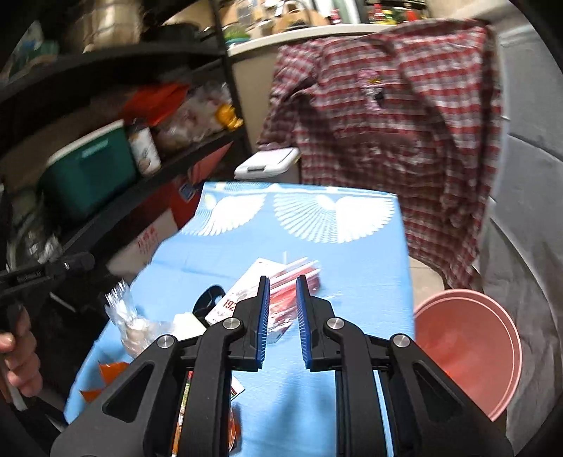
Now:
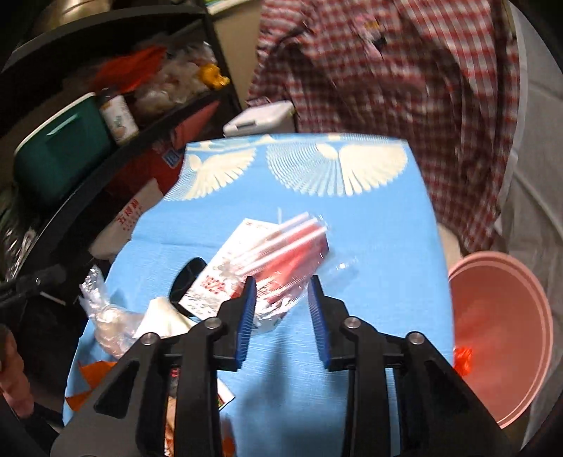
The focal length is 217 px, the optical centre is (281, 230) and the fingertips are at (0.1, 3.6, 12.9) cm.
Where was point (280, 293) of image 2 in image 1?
[283, 314]
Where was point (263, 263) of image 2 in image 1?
[272, 292]
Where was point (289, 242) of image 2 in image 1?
[292, 278]
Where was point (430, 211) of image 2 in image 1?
[405, 256]
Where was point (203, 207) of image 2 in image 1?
[217, 243]
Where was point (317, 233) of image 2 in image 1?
[313, 273]
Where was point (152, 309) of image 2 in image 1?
[178, 321]
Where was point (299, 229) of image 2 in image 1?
[300, 269]
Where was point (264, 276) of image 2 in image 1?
[272, 302]
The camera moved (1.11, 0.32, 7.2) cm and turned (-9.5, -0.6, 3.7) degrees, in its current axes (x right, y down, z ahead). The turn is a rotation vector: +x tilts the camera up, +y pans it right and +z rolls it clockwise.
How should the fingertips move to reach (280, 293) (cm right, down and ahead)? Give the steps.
Same point in image 1: (283, 314)
Lens distortion: too large to triangulate
Depth by eye ≈ 17.3 cm
Right of the camera ≈ -0.1 cm
Down from the camera ≈ 5.2 cm
Offset = (right, down, depth) − fingertips = (-0.1, 5.2, 17.3) − (0.1, 3.6, 12.9) = (-0.2, 1.6, 4.4) cm
Between the fingers? no
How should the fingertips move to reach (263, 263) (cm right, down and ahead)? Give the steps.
Same point in image 1: (272, 292)
Lens distortion: too large to triangulate
Depth by eye ≈ 19.0 cm
Right of the camera = (x − centre x) × depth ÷ focal length = (263 − 281) × 19.0 ÷ 217 = -1.6 cm
Down from the camera = (y − centre y) × depth ÷ focal length = (263 − 230) × 19.0 ÷ 217 = 2.9 cm
Offset = (right, down, depth) − fingertips = (-1.6, 2.9, 19.0) − (0.1, 3.6, 12.9) = (-1.7, -0.7, 6.1) cm
Between the fingers? no
